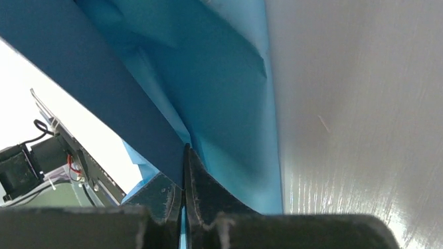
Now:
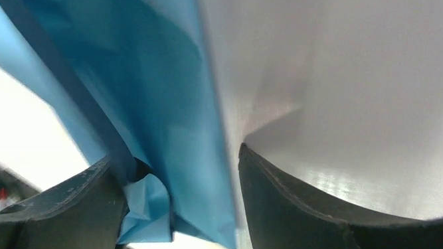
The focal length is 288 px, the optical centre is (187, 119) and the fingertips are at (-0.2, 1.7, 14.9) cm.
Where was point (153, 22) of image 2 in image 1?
[212, 23]
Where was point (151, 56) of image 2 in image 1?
[208, 57]
